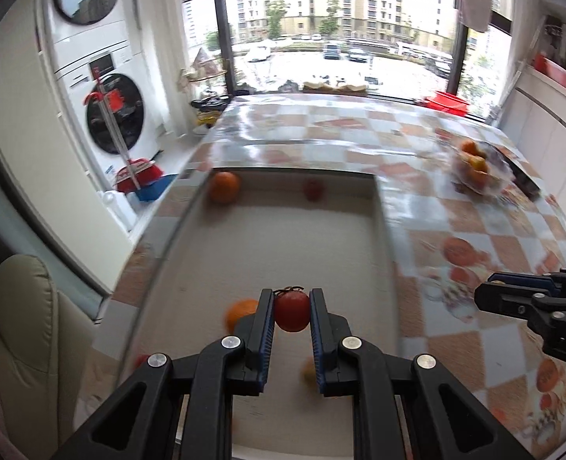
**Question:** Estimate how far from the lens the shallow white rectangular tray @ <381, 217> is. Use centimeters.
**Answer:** 24.0 cm

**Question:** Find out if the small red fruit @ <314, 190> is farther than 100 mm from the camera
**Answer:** yes

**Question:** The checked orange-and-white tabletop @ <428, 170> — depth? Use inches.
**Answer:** 12.9 in

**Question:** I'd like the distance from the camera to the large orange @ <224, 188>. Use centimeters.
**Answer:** 27.9 cm

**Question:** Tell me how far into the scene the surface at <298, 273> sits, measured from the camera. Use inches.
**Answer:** 8.9 in

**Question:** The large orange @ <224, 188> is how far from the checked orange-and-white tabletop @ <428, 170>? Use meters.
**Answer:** 0.308 m

